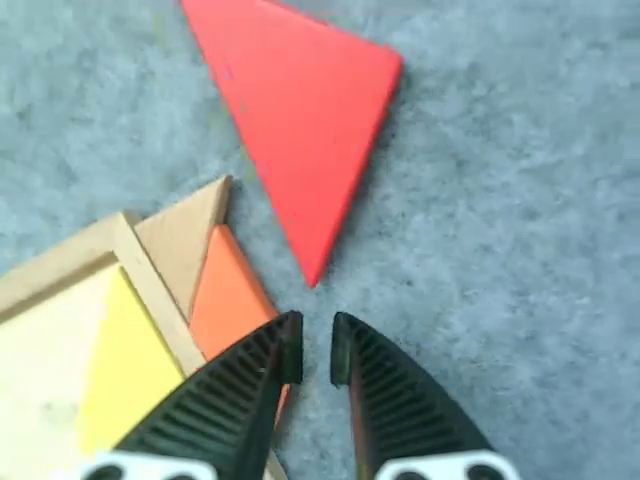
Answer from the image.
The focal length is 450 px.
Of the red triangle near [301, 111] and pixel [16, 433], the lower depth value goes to the red triangle near [301, 111].
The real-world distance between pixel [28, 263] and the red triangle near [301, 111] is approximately 10.6cm.
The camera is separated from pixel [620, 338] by 12.7cm.
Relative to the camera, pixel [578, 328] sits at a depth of 12.9cm.
